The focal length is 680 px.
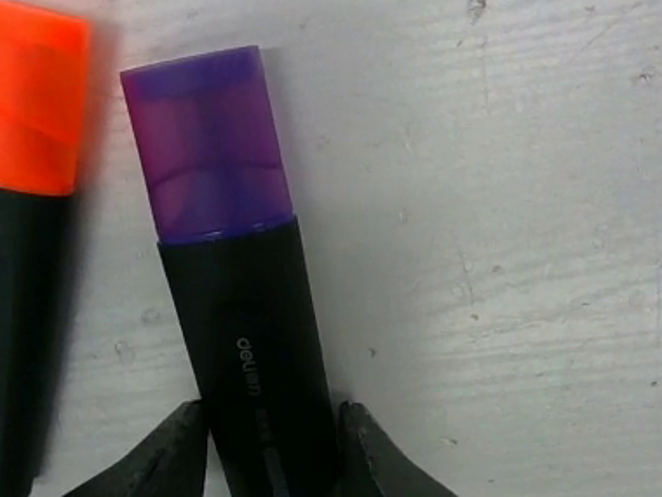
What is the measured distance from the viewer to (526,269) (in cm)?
14.1

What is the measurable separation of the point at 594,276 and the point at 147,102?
0.09 meters

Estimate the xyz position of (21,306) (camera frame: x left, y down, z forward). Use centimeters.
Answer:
(6.1, 1.1, 13.2)

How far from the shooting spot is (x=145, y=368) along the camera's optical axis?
148mm

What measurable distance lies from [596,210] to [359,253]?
48mm

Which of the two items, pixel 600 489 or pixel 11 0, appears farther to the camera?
pixel 600 489

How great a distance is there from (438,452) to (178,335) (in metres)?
0.06

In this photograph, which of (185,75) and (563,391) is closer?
(185,75)

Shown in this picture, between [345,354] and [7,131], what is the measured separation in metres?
0.08

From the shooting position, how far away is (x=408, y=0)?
0.13 meters

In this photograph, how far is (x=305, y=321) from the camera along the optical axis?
132 millimetres

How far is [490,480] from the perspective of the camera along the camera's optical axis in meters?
0.15

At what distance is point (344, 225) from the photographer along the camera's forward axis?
140mm

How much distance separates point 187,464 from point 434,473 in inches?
2.46

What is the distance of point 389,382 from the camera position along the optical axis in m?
0.15

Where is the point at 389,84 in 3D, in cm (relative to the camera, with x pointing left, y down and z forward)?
(-1.1, -3.1, 13.4)

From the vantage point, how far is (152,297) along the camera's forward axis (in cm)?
14.4

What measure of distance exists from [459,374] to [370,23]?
0.242ft

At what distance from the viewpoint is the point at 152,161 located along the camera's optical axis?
125mm

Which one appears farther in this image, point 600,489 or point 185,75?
point 600,489

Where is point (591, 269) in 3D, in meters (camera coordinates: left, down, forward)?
(-0.054, 0.004, 0.140)
